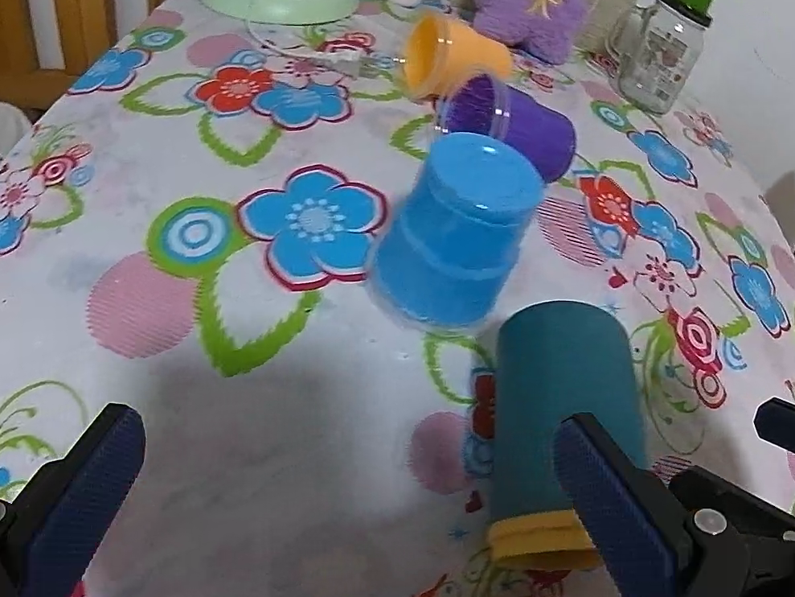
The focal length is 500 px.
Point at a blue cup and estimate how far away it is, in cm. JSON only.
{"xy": [445, 259], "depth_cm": 20.7}
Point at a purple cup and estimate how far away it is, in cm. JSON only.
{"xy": [530, 125], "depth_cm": 27.8}
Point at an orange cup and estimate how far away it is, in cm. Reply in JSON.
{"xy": [445, 52], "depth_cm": 33.1}
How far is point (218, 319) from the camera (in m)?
0.225
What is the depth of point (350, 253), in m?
0.264
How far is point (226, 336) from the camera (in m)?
0.221
